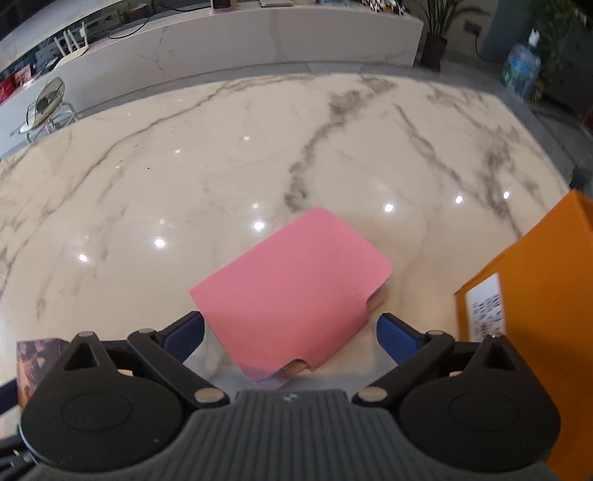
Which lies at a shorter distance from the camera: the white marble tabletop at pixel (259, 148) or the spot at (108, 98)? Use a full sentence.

In this photo, of the white marble tabletop at pixel (259, 148) and the spot at (108, 98), the one closer to the camera is the white marble tabletop at pixel (259, 148).

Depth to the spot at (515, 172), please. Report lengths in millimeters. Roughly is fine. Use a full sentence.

From the look of it, the spot at (515, 172) is 242 mm from the camera.

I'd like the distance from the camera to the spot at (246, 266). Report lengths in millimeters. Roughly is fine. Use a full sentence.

The depth at the spot at (246, 266) is 137 mm.

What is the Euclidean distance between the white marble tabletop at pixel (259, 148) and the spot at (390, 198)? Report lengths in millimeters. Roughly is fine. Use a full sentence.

Between the white marble tabletop at pixel (259, 148) and the spot at (390, 198), the distance is 121 mm.

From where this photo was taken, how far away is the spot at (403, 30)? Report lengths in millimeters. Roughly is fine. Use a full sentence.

From the viewpoint of this photo, the spot at (403, 30) is 1005 mm away.

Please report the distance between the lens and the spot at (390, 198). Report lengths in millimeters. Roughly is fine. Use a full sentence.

The distance between the lens and the spot at (390, 198) is 211 mm.

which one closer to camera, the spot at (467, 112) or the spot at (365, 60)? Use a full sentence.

Weighing the spot at (467, 112) against the spot at (365, 60) for camera distance, the nearer is the spot at (467, 112).

